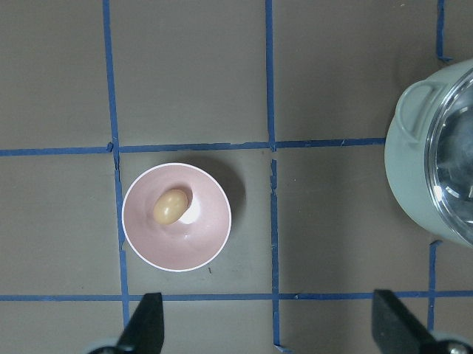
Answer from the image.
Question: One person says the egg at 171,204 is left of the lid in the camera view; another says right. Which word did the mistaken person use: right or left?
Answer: right

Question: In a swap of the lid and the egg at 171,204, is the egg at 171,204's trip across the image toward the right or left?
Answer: right

